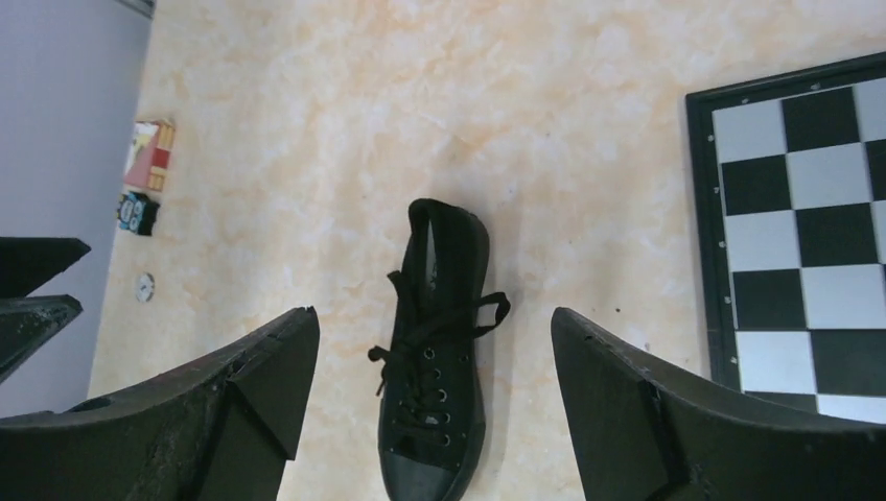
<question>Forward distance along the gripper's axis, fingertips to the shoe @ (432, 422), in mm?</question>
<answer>43</answer>
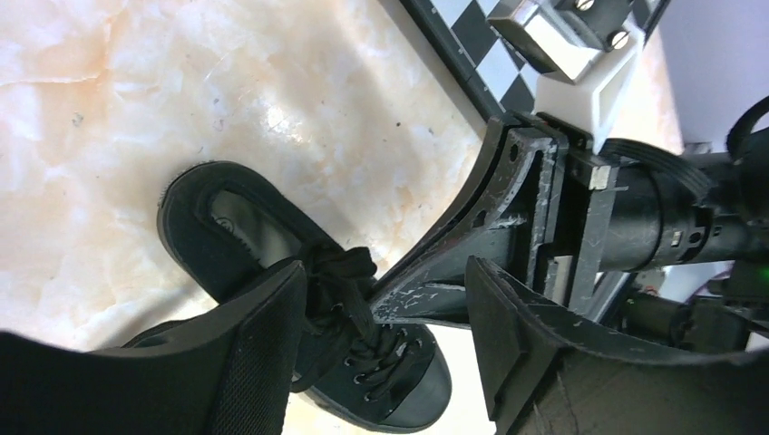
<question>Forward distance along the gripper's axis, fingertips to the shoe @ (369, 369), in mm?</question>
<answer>8</answer>
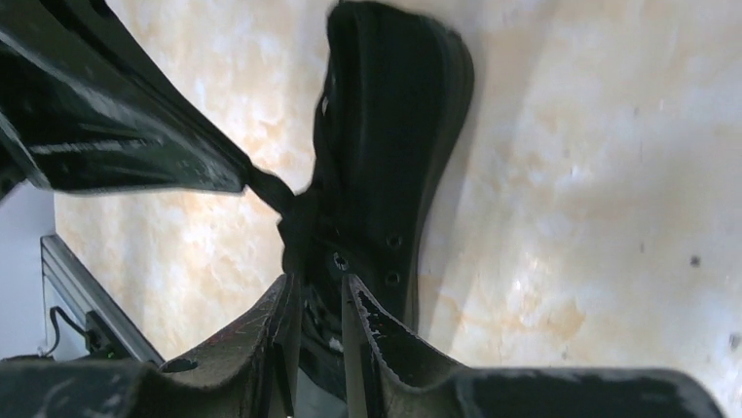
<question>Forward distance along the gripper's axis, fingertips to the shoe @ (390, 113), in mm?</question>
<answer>67</answer>
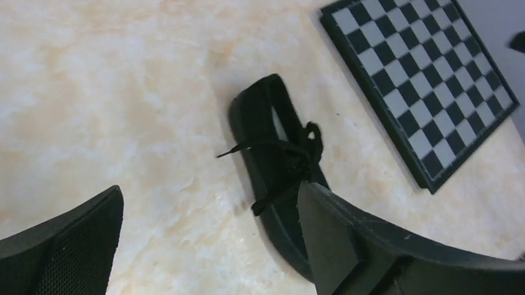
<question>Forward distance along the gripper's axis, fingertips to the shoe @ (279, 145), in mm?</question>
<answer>152</answer>
